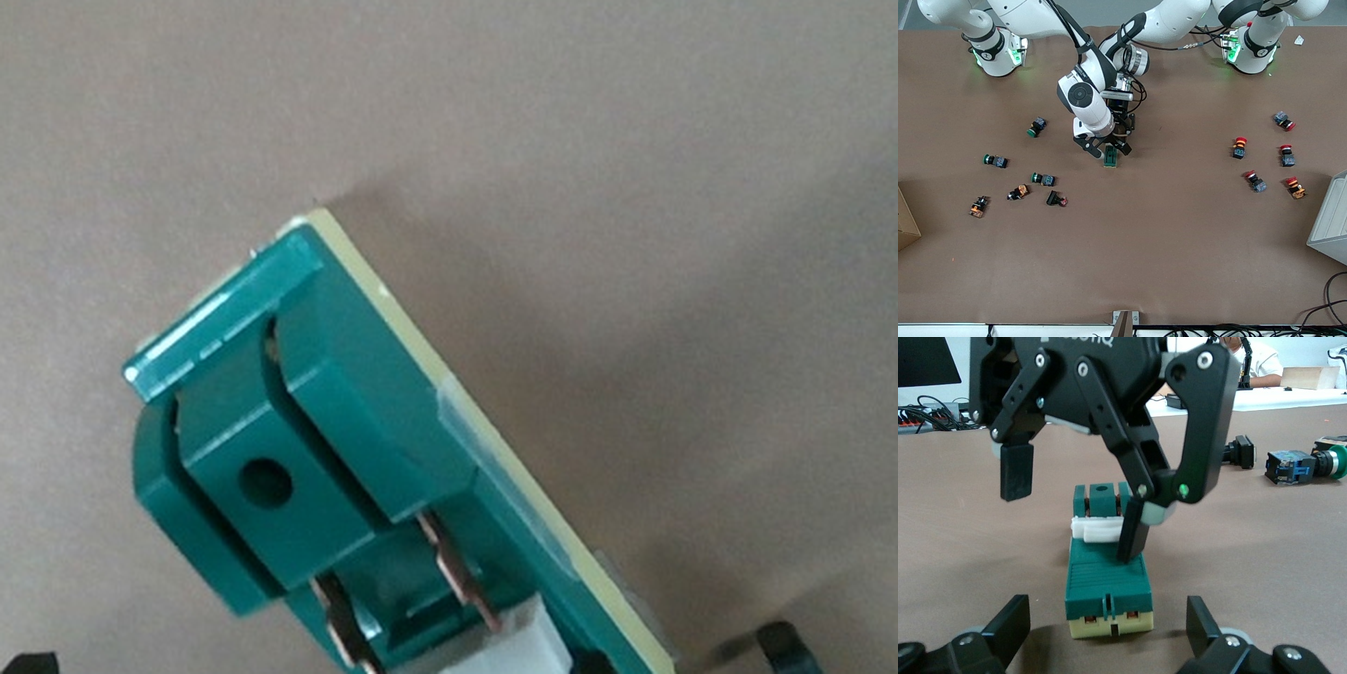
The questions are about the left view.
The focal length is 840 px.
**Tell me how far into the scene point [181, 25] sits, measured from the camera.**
approx. 15.4 cm

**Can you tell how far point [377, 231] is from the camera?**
approx. 16.1 cm

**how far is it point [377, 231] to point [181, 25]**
approx. 5.3 cm

